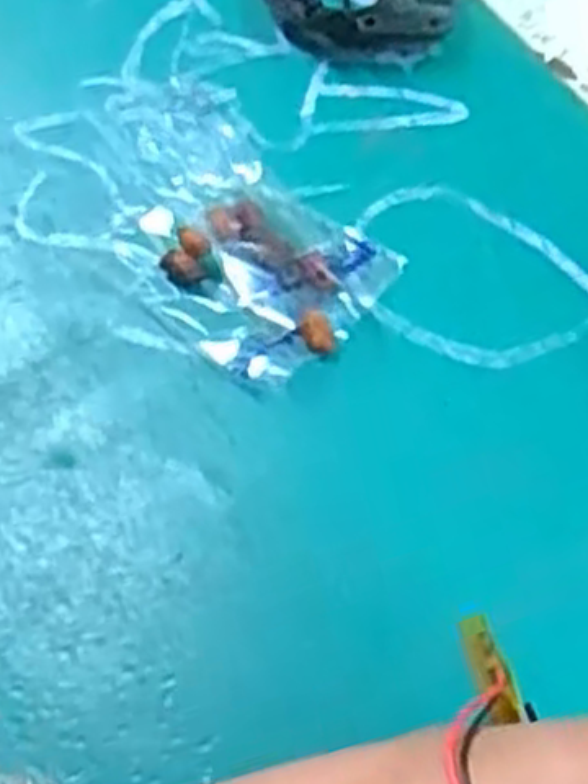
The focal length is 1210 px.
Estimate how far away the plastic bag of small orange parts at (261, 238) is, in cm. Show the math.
Edge pixels: (108, 105), (358, 322)
True size: about 9.2 cm
Size in the image = sqrt((358 - 108)^2 + (322 - 105)^2) = 331 px
Distance = focal length * true size / size in the image = 1210 * 9.2 / 331 = 33.6 cm
